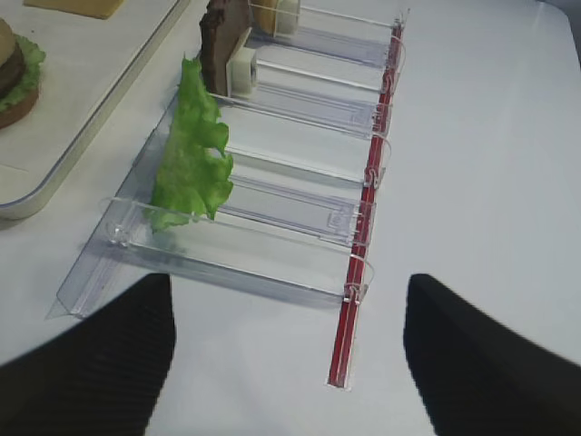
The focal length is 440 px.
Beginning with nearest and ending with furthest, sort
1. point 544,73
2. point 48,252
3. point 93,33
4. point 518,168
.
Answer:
point 48,252 < point 518,168 < point 93,33 < point 544,73

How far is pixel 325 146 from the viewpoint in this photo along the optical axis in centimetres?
38.4

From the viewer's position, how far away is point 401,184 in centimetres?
36.6

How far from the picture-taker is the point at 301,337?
28.4cm

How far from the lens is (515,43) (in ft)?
1.652

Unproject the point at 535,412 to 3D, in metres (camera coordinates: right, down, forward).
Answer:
(0.033, 0.029, 0.061)

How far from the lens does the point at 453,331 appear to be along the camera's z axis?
9.1 centimetres

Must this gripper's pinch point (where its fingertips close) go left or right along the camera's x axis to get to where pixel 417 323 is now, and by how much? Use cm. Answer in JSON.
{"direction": "right", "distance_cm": 3.1}

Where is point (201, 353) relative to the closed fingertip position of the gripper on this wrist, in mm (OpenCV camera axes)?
(-55, 66, 150)

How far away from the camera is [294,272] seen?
0.310 m

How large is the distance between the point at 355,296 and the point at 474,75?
0.290m

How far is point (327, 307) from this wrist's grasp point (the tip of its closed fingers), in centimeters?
18.2

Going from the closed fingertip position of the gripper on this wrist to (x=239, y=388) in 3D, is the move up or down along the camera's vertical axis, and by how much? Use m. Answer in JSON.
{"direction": "down", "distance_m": 0.084}

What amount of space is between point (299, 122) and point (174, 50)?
0.152 m

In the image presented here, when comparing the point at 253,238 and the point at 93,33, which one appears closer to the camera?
the point at 253,238

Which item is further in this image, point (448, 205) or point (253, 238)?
point (448, 205)

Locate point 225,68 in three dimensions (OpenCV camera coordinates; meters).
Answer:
(-0.056, -0.112, 0.367)

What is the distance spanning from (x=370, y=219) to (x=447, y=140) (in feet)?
0.396

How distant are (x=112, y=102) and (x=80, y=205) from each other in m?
0.106

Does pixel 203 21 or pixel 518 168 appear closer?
pixel 203 21

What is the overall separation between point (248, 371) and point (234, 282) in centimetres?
6.0

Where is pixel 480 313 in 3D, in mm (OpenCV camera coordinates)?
(40, 23, 95)

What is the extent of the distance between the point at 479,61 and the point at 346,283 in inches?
12.30

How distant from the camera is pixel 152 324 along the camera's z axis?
10.4 cm

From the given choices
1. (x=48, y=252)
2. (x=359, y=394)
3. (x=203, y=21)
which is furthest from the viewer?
(x=203, y=21)

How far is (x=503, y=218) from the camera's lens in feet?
1.166

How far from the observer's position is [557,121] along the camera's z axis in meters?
0.431
